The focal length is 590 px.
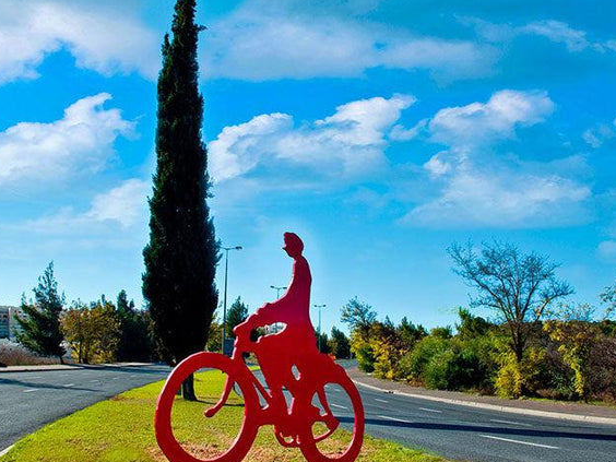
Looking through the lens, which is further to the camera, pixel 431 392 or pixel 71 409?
pixel 431 392

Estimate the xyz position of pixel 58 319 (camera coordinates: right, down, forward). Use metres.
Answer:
(-24.67, 8.82, 59.31)

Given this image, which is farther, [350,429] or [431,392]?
[431,392]

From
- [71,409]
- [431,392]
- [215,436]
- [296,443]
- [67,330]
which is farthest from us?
[67,330]

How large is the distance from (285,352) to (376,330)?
35.4 metres

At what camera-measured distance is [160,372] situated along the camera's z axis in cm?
4161

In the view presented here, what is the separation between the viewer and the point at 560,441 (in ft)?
38.6

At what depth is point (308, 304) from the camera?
7716mm

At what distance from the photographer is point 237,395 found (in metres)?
20.6

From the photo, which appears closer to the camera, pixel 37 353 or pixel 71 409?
pixel 71 409

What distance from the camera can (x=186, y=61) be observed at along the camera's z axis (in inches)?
735

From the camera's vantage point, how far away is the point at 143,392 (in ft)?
67.7

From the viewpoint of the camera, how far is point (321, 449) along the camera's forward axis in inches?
356

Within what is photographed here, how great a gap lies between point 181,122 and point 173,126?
0.28 meters

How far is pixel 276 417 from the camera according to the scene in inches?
285

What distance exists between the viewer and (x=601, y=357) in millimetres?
21998

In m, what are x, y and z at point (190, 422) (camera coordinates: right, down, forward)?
(-2.35, 3.85, 11.86)

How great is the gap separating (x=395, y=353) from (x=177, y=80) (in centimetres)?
2641

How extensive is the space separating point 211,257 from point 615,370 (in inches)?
617

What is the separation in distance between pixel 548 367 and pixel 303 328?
20087mm

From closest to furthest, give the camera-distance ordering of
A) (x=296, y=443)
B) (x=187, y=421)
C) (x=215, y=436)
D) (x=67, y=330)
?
(x=296, y=443) < (x=215, y=436) < (x=187, y=421) < (x=67, y=330)

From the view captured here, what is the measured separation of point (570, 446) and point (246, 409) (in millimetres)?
7272

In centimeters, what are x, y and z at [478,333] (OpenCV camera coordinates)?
(1137, 683, 3837)
